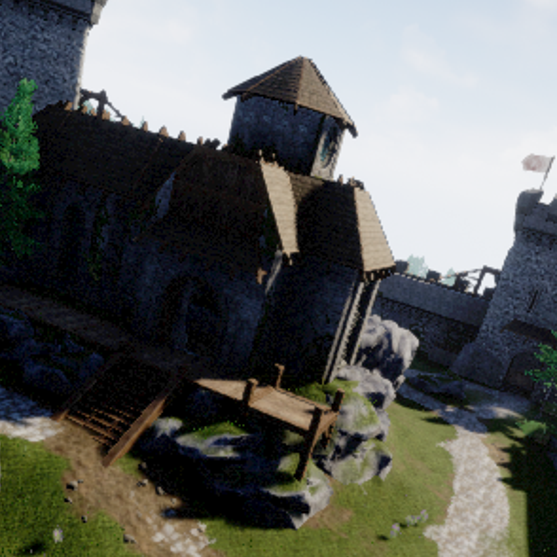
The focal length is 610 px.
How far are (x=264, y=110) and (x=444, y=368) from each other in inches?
1450

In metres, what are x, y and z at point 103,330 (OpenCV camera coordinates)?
(-8.23, 2.54, 28.30)

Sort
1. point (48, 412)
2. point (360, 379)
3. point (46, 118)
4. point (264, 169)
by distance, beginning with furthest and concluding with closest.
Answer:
1. point (46, 118)
2. point (360, 379)
3. point (264, 169)
4. point (48, 412)

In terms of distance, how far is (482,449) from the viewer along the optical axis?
38414 millimetres

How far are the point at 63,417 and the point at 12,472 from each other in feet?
12.1

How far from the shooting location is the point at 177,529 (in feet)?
66.5

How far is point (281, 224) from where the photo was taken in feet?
86.8

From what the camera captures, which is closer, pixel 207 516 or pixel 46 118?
pixel 207 516

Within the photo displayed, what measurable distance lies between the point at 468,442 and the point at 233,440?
22.3 metres

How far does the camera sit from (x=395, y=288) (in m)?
62.7

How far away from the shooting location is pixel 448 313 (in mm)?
60969

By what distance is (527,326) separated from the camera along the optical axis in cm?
5530

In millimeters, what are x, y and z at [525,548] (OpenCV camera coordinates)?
(11508, 12517, 26595)

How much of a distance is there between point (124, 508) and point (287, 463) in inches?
275

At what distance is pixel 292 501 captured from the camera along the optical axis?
22.8 meters

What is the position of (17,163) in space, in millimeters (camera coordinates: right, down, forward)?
(-12413, -5222, 30064)

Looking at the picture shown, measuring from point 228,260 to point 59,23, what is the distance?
3115 centimetres

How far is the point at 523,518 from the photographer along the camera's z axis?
2979 cm

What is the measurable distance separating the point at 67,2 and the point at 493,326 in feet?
142

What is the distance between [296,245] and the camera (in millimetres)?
27529

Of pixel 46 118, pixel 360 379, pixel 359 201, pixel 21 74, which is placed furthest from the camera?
pixel 21 74

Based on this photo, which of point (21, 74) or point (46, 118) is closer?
point (46, 118)

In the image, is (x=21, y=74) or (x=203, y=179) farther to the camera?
(x=21, y=74)
